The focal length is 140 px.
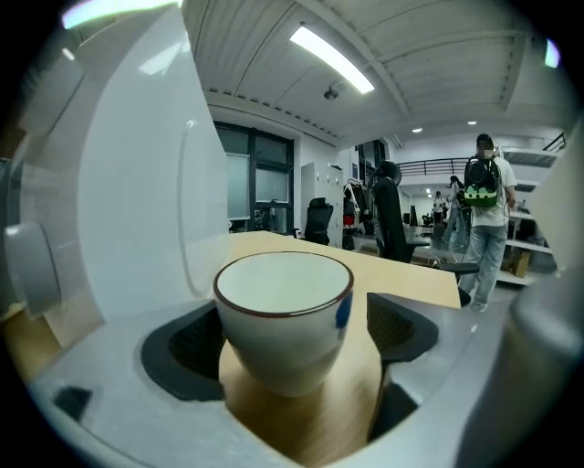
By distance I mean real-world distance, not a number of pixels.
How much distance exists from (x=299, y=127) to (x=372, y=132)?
5.125 feet

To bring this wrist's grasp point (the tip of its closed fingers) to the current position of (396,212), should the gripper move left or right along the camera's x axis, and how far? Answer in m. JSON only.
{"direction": "right", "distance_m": 0.440}

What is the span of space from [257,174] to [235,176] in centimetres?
41.9

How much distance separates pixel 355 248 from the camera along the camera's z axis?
2875mm

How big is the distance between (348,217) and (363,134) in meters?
1.936

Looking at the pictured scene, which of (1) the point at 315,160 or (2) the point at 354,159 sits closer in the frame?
(1) the point at 315,160

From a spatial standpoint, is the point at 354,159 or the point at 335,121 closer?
the point at 335,121

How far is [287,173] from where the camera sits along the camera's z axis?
2816 mm

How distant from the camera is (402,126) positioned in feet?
6.017

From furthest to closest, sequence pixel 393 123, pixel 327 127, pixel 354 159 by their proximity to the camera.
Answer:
pixel 354 159, pixel 327 127, pixel 393 123

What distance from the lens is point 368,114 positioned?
1.988 metres

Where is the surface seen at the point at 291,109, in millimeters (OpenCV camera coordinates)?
(-63, -2277, 2050)

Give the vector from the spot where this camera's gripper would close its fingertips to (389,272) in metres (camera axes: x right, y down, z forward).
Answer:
(0.196, 0.035, 0.149)

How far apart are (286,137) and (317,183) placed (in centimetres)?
134.9

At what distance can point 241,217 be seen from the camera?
7.863 ft

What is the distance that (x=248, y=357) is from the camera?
0.255 feet

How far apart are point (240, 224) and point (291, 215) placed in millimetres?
1065

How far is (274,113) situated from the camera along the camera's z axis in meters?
2.054

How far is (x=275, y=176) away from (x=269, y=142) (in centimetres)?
75.7

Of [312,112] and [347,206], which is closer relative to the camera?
[312,112]

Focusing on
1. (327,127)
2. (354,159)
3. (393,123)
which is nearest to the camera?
(393,123)

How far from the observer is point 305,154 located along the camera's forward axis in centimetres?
264.0

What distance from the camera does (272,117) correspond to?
2.057 metres

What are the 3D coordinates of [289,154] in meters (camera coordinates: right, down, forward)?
(-0.115, -1.714, 2.778)

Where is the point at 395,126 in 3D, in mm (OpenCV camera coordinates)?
(1965, -2068, 1936)

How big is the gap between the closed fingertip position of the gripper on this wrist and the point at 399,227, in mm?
633

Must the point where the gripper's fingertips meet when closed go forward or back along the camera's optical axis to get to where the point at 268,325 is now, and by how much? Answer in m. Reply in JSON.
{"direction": "back", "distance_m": 0.044}
